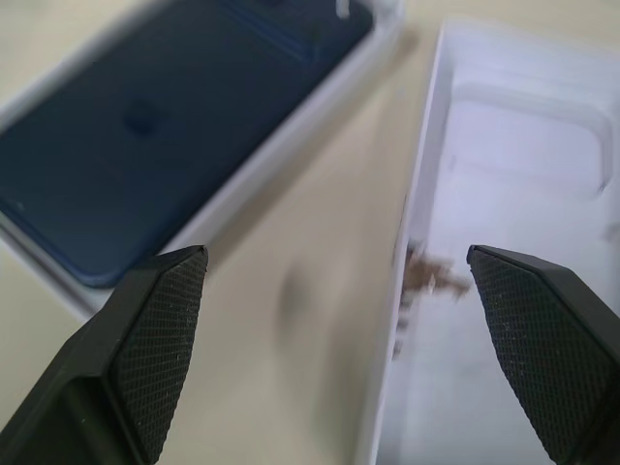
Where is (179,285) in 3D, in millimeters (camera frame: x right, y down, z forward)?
(-27, 11, 81)

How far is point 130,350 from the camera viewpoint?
60 millimetres

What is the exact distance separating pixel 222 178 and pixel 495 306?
0.115 meters

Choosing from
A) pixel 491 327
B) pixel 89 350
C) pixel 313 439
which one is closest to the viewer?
pixel 89 350

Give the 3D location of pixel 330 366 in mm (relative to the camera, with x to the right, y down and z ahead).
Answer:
(11, 55, 158)

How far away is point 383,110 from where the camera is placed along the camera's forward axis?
0.688ft

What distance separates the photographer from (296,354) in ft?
0.522

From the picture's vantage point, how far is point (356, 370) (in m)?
0.157

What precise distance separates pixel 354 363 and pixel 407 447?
36 mm

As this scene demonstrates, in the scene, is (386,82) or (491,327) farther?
(386,82)

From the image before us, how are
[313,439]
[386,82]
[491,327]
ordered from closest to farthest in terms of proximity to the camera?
[491,327], [313,439], [386,82]

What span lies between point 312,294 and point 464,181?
0.096 metres

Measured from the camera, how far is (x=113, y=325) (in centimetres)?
6.2

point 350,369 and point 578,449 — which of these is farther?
point 350,369

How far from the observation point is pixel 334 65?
18.5cm

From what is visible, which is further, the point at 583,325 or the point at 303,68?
the point at 303,68

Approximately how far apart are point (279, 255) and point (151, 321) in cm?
11.2

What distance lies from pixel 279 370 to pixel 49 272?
97 millimetres

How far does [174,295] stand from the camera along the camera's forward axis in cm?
7.8

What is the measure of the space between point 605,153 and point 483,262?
0.561 ft

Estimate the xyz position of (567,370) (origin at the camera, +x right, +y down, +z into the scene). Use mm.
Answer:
(45, 24, 65)

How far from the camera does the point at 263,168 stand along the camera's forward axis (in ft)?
0.565

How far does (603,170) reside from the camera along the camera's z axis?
0.201 metres
